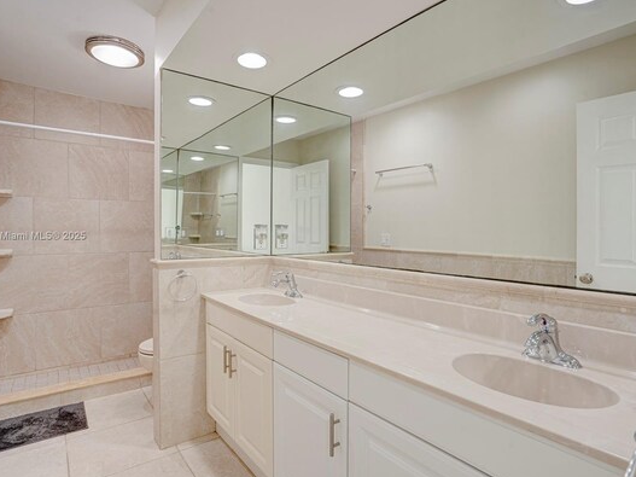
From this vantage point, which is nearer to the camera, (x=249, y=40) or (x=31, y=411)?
(x=249, y=40)

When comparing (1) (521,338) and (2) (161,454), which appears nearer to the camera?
(1) (521,338)

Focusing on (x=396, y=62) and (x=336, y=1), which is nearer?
(x=336, y=1)

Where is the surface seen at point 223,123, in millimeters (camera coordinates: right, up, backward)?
(-718, 875, -2717)

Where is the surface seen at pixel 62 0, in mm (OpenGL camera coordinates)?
(-1339, 1245, -1860)

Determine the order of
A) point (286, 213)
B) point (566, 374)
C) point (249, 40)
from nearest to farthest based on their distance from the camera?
1. point (566, 374)
2. point (249, 40)
3. point (286, 213)

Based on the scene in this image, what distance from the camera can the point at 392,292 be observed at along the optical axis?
1652mm

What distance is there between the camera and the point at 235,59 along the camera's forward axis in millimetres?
2011

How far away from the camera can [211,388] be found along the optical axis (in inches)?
81.2

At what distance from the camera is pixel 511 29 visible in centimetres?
146

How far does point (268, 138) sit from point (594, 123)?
2032 mm

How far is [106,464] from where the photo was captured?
75.1 inches

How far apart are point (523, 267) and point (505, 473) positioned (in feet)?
2.50

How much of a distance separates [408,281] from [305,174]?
1255 millimetres

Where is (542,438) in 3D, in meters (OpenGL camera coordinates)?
(0.45, -0.40, -0.71)

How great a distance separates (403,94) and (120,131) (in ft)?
8.90

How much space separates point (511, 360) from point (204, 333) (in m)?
1.68

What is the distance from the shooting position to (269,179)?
107 inches

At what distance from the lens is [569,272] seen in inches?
46.9

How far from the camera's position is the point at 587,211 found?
1.20m

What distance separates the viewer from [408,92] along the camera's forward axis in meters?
1.84

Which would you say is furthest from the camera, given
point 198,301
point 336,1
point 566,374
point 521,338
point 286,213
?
point 286,213

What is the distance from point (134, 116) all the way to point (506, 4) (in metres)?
3.18
